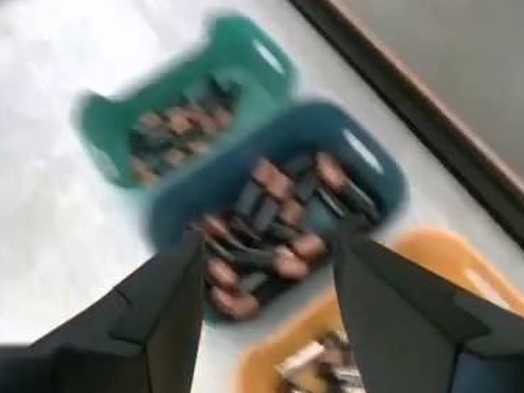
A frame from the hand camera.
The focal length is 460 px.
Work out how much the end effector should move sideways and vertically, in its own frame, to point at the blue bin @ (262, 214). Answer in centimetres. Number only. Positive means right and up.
(1.3, -7.8)

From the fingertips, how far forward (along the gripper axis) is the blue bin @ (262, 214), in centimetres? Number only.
18.8

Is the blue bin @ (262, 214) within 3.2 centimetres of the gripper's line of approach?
No

